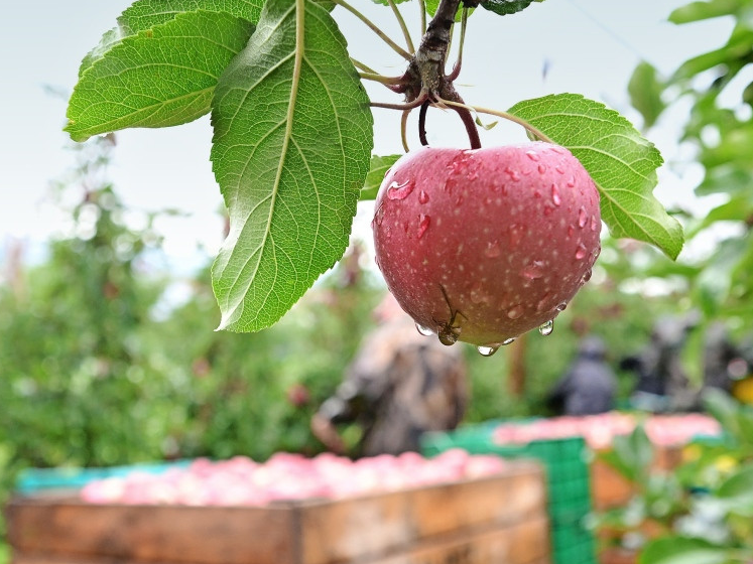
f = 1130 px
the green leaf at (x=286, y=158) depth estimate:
35.4 cm.
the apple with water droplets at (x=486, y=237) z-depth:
36.8 cm.
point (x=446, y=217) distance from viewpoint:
36.8 cm.
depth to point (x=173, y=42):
35.3 cm.
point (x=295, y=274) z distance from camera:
35.7 cm.
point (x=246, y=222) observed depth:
35.5 cm.
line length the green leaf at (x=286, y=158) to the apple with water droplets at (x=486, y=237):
6.9 cm.
